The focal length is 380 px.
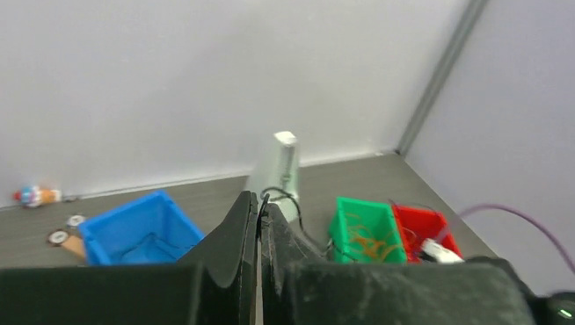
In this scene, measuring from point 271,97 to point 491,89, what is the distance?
0.522 metres

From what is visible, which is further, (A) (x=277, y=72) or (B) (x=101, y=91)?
(A) (x=277, y=72)

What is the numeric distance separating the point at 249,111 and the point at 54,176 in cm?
41.4

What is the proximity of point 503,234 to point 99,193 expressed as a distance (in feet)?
3.040

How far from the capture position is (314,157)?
1.026 m

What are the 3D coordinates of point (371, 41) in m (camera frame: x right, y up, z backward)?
(0.188, 0.272, -0.864)

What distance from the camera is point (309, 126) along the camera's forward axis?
3.107 feet

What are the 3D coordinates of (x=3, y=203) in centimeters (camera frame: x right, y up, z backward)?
(-55.1, -7.9, -70.1)

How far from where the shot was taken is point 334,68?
34.08 inches

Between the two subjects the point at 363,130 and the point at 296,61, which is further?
the point at 363,130

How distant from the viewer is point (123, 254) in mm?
666

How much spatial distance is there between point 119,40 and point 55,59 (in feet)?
0.340

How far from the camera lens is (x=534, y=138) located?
0.845m

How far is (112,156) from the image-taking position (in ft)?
2.458

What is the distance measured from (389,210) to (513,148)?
1.111ft

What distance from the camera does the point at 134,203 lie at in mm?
628

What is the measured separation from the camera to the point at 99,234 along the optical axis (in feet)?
1.976

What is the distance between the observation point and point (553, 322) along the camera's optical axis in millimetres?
434

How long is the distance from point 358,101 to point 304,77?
7.53 inches

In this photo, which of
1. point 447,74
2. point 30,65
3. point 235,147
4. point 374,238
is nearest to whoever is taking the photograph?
point 30,65

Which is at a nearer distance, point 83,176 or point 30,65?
point 30,65

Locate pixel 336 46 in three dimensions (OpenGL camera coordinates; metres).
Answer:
(0.104, 0.251, -0.829)

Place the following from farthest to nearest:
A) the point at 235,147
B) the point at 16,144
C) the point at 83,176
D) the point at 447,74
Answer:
the point at 447,74 → the point at 235,147 → the point at 83,176 → the point at 16,144
